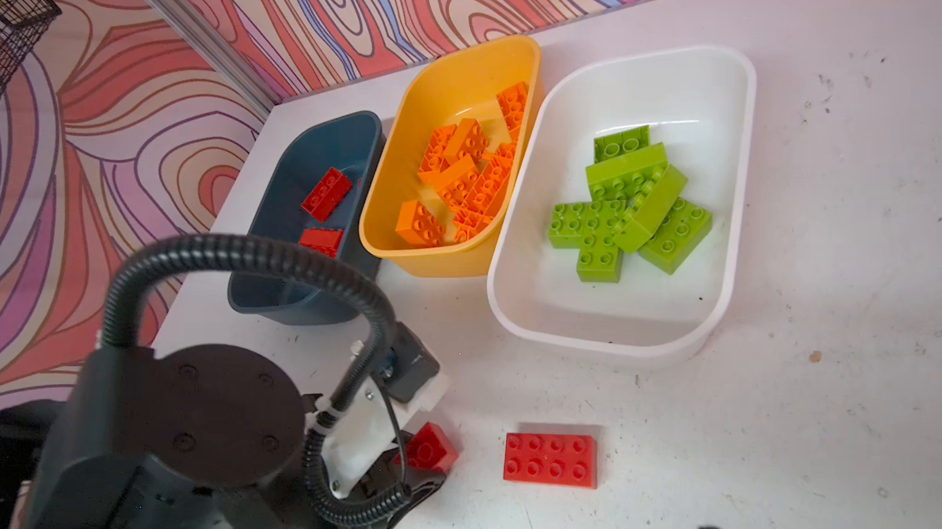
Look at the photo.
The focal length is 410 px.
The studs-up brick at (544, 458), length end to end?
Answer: It's about 6.4 cm long.
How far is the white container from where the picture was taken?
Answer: The white container sits about 31.7 cm away.
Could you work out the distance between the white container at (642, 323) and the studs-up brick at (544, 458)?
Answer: ~12.2 cm
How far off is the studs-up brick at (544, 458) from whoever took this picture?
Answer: Roughly 29.1 cm from the viewpoint.
